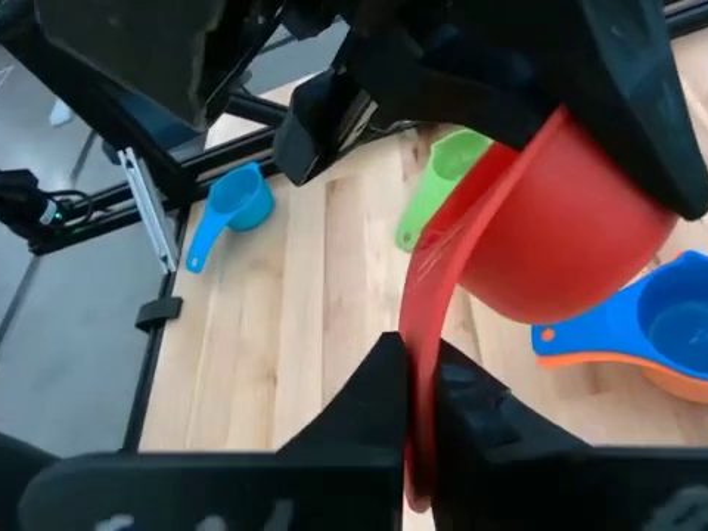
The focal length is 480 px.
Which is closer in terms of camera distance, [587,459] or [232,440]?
[587,459]

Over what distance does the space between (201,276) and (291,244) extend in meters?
0.117

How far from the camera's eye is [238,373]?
459mm

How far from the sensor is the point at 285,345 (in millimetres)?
453

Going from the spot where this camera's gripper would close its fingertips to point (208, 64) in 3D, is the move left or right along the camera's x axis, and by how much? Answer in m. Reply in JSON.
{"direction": "left", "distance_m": 0.040}

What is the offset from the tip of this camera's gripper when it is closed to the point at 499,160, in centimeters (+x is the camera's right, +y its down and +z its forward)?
(3.1, -5.1, 3.5)

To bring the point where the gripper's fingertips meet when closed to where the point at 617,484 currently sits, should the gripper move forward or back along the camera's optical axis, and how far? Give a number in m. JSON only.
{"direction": "back", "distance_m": 0.074}

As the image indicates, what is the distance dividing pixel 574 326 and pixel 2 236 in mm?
3255

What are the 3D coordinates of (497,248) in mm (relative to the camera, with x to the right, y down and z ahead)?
(35, -4, 116)

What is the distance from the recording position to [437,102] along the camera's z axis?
121 mm

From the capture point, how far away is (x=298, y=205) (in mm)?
554

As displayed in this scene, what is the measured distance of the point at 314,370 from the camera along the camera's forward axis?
1.399 ft

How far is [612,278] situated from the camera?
116mm

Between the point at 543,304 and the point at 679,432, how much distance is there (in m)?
0.250

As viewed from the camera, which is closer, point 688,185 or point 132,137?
point 688,185

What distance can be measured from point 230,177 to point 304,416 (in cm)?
29.5

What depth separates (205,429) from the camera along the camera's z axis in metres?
0.439

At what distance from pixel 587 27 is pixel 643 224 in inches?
1.89

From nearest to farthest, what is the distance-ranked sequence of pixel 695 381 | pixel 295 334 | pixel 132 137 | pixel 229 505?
pixel 229 505 < pixel 695 381 < pixel 295 334 < pixel 132 137

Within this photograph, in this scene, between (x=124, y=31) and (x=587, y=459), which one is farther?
(x=124, y=31)

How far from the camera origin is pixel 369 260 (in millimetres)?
470

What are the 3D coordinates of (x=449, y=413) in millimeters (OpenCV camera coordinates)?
(15, 23, 72)

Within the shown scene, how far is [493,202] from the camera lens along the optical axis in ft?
0.326

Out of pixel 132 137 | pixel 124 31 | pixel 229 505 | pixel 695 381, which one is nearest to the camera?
pixel 229 505

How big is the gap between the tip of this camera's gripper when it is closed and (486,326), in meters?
0.292

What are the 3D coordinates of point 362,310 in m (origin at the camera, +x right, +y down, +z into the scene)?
(0.008, 0.041, 0.440)
